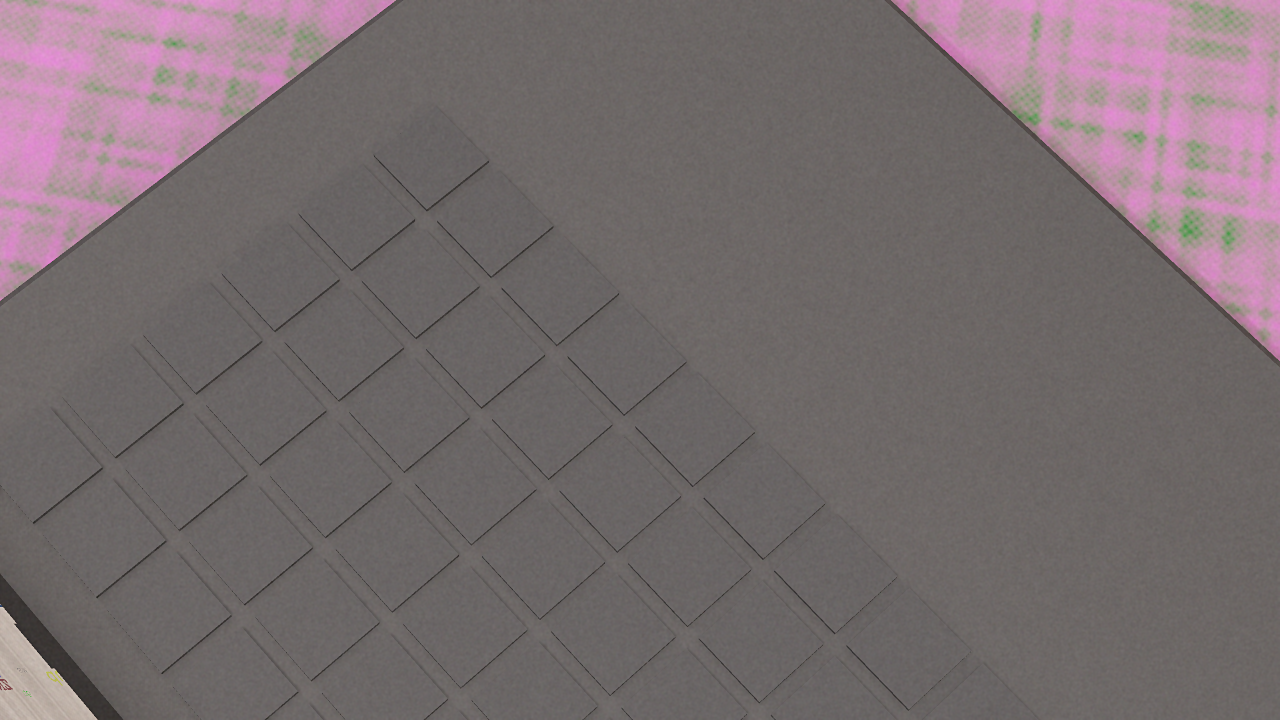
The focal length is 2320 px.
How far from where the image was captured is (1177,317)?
447 mm

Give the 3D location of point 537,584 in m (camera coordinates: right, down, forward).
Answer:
(-0.019, 0.041, 0.424)

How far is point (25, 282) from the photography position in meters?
0.45

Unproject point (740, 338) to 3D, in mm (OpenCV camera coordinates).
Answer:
(19, -4, 444)

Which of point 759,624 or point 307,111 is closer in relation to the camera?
point 759,624

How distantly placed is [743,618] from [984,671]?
45 mm

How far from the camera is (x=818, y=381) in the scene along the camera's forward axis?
441 mm

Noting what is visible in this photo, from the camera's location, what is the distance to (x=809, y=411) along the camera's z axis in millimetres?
438

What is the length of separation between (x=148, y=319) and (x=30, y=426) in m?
0.03

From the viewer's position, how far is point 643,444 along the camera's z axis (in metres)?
0.43

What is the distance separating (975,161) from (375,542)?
14.0 cm

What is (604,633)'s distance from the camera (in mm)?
421

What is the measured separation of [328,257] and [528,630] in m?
0.08

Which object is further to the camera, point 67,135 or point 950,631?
point 67,135

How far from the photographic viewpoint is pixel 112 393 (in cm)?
43.6

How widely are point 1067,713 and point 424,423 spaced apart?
12.9cm

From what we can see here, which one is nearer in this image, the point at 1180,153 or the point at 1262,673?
the point at 1262,673

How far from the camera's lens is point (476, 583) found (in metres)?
0.42

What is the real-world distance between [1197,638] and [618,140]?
0.15 meters

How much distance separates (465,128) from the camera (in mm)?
459

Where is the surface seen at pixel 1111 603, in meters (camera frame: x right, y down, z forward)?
(0.087, 0.045, 0.426)
